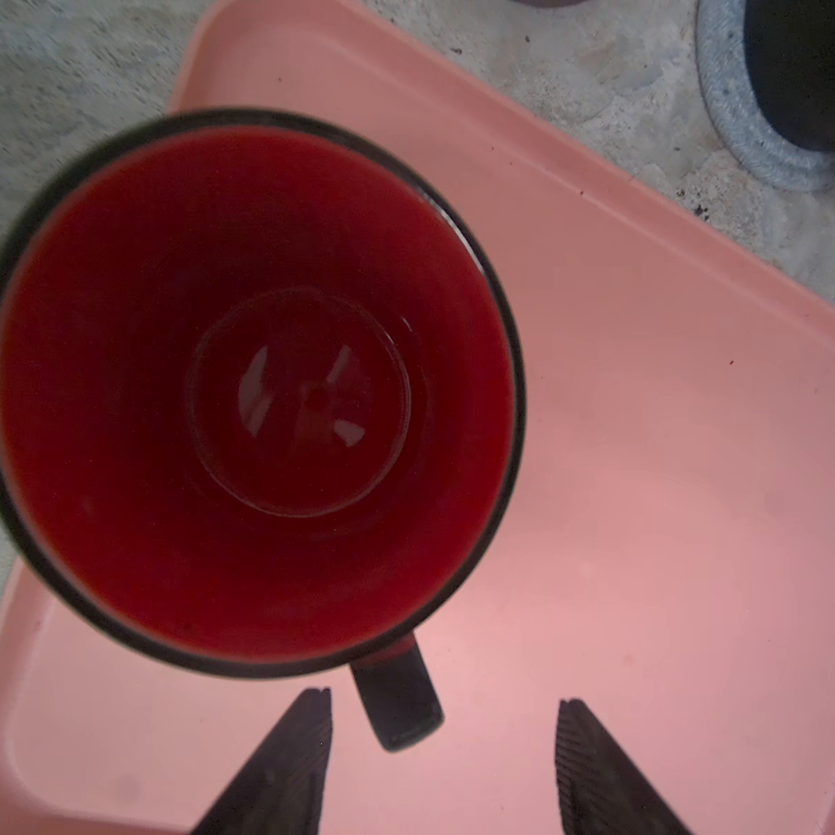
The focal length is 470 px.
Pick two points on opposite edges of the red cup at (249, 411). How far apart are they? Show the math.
True size ~ 8.7 cm
Edges: (153, 656), (357, 136)
Apparent size = sqrt((357 - 153)**2 + (656 - 136)**2) = 559 px
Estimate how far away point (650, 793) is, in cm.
6.6
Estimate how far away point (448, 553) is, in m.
0.10
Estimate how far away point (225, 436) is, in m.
0.15
